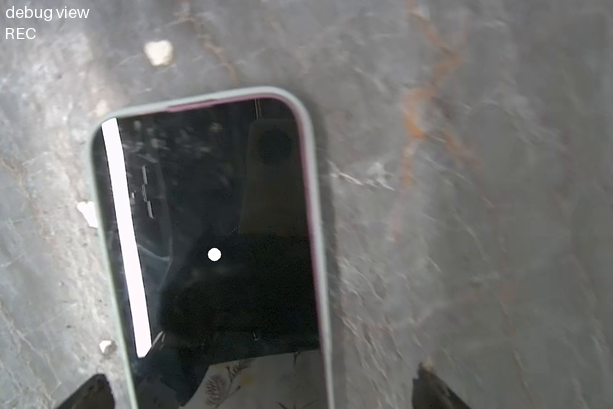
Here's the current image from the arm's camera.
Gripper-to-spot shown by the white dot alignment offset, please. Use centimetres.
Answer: left by 1.4 cm; up by 2.1 cm
